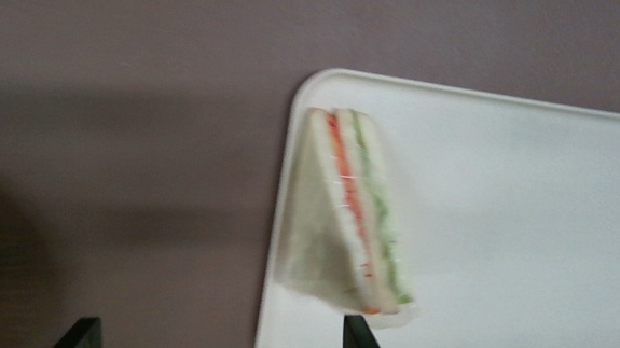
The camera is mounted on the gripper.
### hey which is further back, the tray at 517,218 or the sandwich at 349,218
tray

### Roughly how long would you say the sandwich at 349,218 is (inches)?
6.0

